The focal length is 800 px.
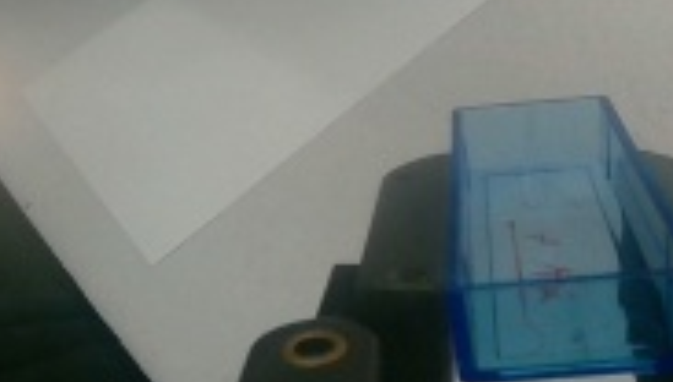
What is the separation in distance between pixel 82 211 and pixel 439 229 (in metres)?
0.193

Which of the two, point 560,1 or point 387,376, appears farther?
point 560,1

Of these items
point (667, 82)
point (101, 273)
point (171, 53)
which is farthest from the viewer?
point (171, 53)

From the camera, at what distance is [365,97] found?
25.0 cm

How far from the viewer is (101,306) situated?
23.8 cm

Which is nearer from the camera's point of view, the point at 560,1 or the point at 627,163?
the point at 627,163

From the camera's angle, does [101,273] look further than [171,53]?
No

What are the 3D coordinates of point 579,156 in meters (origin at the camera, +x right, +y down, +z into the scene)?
(0.035, -0.005, 0.112)

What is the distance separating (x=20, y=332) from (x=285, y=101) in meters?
0.100

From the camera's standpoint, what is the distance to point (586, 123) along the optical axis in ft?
0.381

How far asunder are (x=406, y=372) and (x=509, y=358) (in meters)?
0.010

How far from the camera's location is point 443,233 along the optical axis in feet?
0.289

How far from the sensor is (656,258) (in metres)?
0.076

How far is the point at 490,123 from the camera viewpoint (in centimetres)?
12.5

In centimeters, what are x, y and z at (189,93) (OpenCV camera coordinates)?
(-4.7, -3.3, 27.6)

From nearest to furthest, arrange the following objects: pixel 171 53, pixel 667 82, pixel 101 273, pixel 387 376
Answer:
pixel 387 376 < pixel 667 82 < pixel 101 273 < pixel 171 53

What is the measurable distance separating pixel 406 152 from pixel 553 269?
157mm

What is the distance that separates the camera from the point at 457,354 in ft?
0.256

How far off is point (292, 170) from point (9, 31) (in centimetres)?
14.7

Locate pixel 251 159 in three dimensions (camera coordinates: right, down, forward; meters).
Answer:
(-0.024, -0.010, 0.251)

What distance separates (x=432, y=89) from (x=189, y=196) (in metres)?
0.080

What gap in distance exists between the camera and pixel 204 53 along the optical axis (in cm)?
28.4

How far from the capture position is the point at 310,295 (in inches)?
8.55
